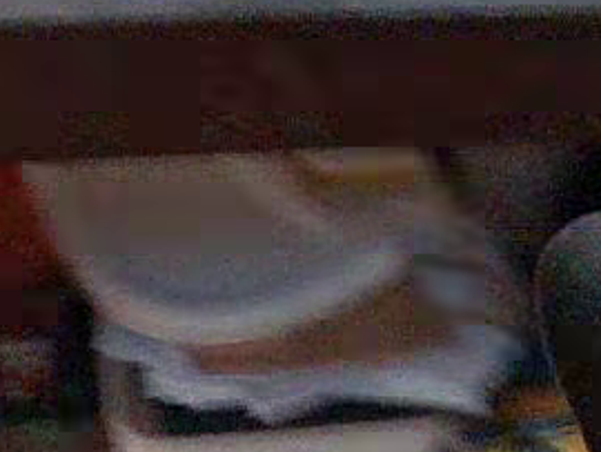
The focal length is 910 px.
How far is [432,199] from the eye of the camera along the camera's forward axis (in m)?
0.850

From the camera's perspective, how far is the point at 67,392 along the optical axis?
0.901 m

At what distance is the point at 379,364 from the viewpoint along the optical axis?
2.378 feet

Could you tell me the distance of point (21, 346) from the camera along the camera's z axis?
854 mm

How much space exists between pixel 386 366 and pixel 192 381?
154 millimetres

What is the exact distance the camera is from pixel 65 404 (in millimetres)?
909

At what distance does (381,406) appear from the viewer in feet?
2.479

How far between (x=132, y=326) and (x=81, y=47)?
460 mm

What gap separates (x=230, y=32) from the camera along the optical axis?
287 millimetres

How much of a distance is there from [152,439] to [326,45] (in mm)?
511

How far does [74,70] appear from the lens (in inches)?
11.22

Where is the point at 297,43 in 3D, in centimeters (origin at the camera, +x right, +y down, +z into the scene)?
(-0.1, -6.0, 29.6)

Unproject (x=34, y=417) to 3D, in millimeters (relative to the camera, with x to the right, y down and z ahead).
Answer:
(-279, 203, 924)

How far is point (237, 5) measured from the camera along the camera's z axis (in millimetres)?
279

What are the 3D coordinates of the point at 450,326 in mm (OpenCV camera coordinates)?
(125, 85, 771)
